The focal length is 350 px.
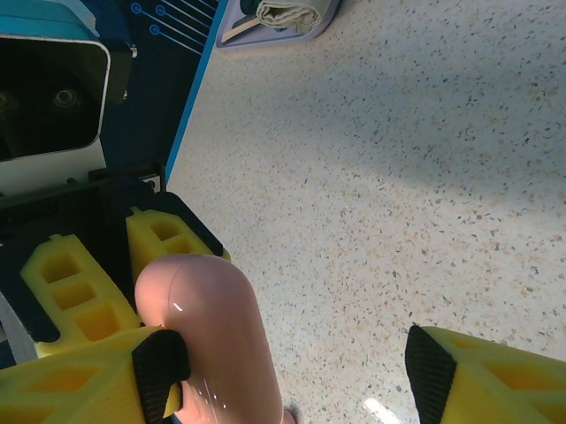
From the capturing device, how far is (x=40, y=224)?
11.7 cm

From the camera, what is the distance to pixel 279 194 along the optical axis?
372 millimetres

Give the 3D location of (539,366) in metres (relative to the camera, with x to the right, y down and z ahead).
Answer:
(0.049, 0.029, 0.066)

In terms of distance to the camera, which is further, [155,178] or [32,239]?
[155,178]

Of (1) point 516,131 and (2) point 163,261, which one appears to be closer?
(2) point 163,261

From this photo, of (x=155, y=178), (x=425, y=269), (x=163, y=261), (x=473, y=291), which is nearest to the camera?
(x=163, y=261)

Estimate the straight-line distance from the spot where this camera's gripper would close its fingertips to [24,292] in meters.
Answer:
0.07

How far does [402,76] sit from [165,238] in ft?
0.77

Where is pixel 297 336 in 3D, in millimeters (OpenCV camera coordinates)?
(12, 107, 303)

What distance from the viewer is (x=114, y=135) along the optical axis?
0.66 meters

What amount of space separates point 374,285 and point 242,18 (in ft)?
1.52

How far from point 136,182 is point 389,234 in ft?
0.59

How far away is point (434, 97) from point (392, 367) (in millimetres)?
192

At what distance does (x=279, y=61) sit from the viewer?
0.44m

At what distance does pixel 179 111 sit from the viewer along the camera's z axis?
713mm

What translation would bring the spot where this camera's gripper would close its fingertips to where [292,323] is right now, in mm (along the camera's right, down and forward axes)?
(6, 63, 220)

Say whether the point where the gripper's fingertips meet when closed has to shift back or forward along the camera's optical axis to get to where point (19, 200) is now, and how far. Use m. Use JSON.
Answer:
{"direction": "forward", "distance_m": 0.027}

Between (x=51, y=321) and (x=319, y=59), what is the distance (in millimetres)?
355

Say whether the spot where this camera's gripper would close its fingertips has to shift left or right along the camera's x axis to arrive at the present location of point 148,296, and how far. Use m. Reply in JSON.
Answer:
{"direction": "left", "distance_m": 0.039}

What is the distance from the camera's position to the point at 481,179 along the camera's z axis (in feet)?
0.70

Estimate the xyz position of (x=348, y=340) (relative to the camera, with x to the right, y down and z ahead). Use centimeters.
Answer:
(4.8, 9.5, 26.2)

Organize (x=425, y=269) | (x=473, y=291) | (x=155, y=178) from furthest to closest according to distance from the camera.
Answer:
(x=425, y=269) > (x=473, y=291) > (x=155, y=178)

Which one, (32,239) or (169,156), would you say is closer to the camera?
(32,239)

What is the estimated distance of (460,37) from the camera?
245 mm

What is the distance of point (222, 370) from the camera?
0.289 ft

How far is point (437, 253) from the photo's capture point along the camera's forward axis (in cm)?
22.4
